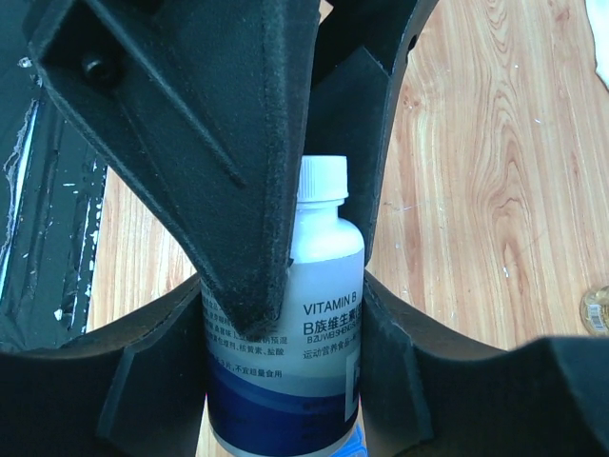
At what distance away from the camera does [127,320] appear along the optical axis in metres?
0.090

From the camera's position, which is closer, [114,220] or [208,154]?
[208,154]

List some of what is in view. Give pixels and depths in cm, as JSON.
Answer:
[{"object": "bottle", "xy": [324, 276], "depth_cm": 9.4}]

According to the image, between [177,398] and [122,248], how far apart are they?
0.817ft

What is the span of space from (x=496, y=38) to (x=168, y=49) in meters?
0.431

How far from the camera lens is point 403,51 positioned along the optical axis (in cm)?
11.8

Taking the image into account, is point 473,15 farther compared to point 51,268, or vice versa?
point 473,15

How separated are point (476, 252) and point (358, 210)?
0.255 metres

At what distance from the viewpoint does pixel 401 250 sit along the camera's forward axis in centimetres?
32.6

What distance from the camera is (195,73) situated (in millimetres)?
76

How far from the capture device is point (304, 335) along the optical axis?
95 millimetres

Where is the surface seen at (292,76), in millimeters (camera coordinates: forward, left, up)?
(70, 2, 28)

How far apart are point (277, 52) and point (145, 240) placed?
269 millimetres

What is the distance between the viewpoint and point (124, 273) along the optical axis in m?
0.294

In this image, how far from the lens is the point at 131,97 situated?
0.085 metres

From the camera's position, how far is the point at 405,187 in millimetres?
341

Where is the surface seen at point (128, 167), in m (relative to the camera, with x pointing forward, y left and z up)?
(0.084, 0.040, 0.013)

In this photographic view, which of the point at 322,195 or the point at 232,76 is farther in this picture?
the point at 322,195
